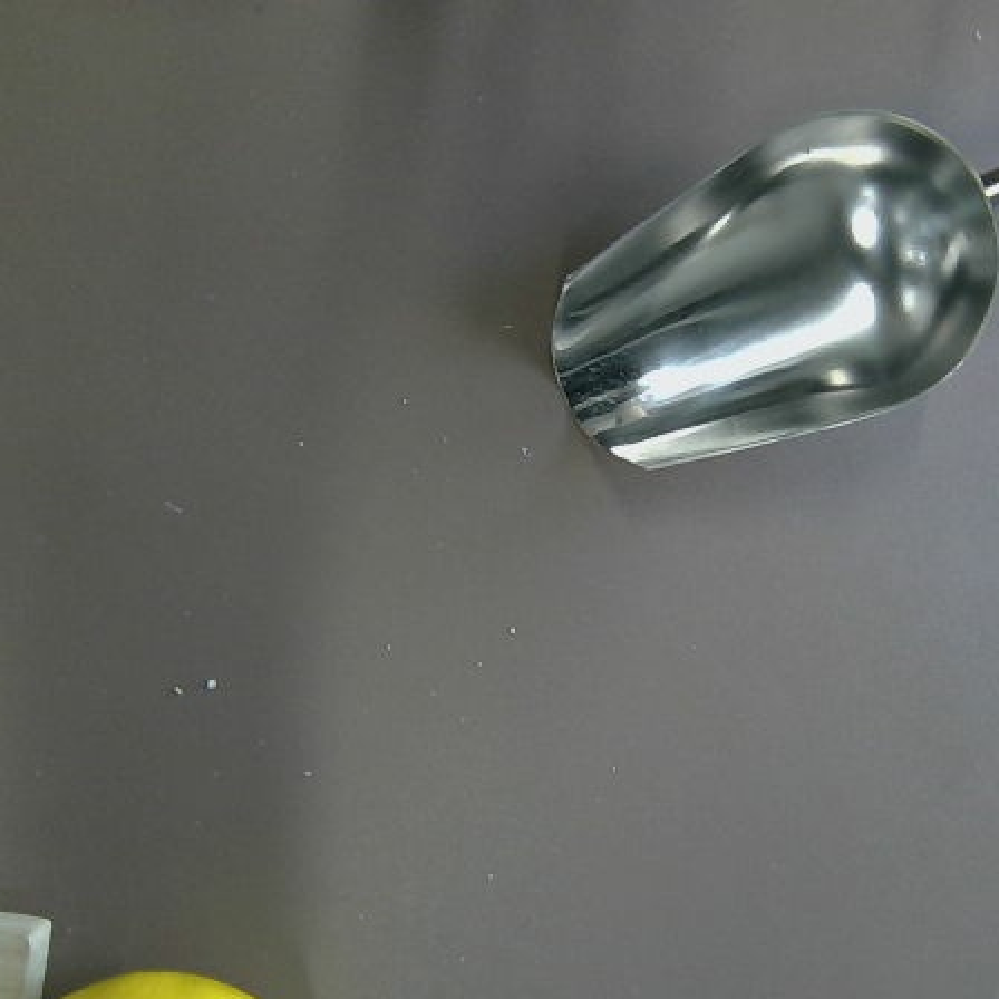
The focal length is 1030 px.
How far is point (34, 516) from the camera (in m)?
0.34
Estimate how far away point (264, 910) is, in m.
0.35
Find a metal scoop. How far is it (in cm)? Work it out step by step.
Position in the image: (808, 288)
Edges: (830, 117), (972, 344)
Size in the image = √((972 − 830)² + (344 − 117)²) = 268 px
Real size ≈ 8.7 cm
Depth = focal length × real size / size in the image = 1030 × 8.7 / 268 = 33.4 cm
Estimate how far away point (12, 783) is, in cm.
34.1
